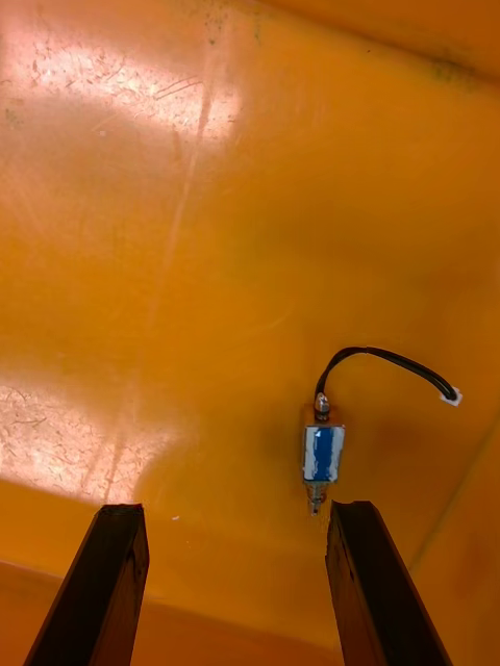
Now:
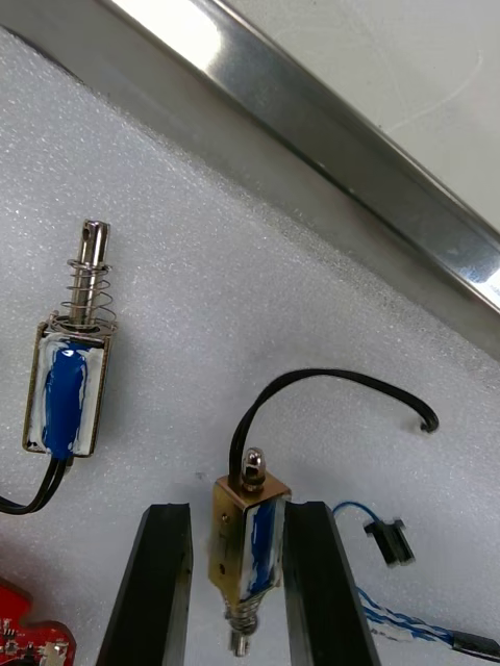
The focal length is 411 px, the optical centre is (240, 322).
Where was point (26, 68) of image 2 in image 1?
out of view
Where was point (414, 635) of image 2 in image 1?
out of view
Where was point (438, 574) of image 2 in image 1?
out of view
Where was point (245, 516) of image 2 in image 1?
moved
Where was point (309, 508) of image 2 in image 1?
on the gripper
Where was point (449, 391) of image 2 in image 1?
out of view
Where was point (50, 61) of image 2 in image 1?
out of view
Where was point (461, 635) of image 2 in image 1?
out of view
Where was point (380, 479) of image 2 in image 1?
out of view
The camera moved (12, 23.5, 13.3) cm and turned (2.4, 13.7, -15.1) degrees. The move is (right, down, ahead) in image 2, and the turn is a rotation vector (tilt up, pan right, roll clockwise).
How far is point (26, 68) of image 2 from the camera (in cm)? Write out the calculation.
Same point in image 1: out of view, so can't triangulate
Depth ~ 8.6 cm
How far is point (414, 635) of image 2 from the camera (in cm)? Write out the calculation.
Same point in image 1: out of view, so can't triangulate
Depth ~ 14.1 cm
